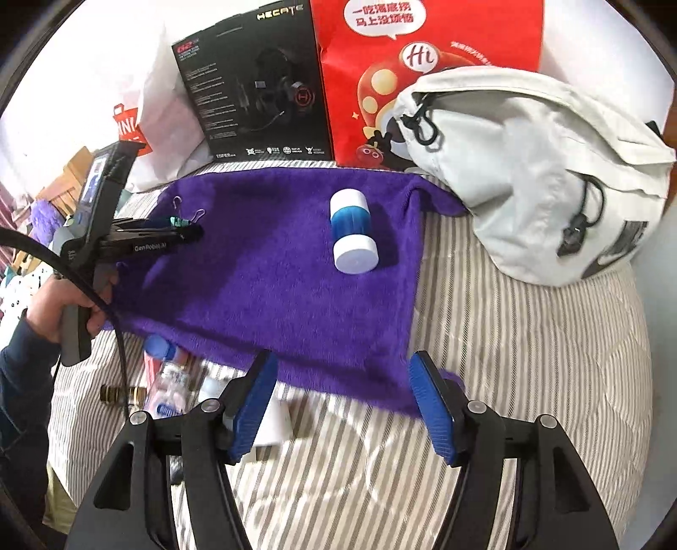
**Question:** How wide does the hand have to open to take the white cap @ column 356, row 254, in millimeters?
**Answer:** The white cap @ column 356, row 254: about 34 millimeters.

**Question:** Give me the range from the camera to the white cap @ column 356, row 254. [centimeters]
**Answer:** 20.2 centimeters, roughly.

